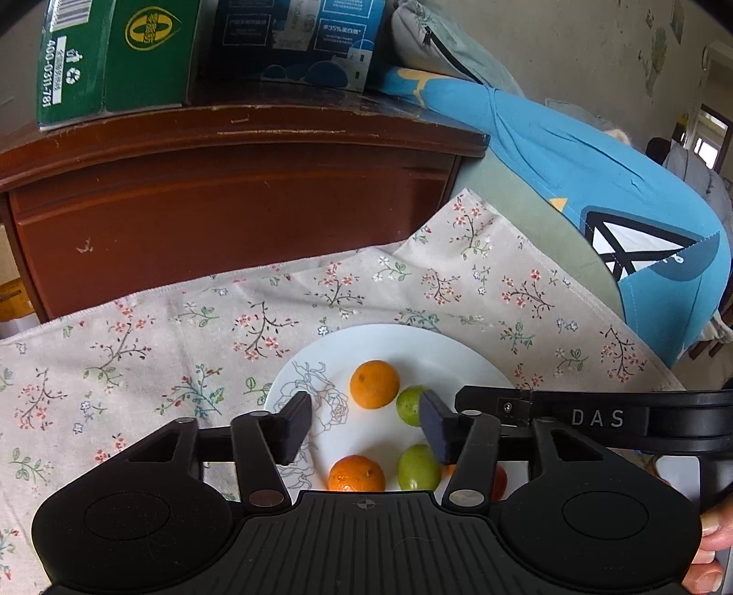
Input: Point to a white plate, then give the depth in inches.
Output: [458, 352], 11 inches
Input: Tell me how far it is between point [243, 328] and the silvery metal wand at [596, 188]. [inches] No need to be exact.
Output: I don't see the silvery metal wand anywhere in the frame.
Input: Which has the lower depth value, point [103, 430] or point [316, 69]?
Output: point [103, 430]
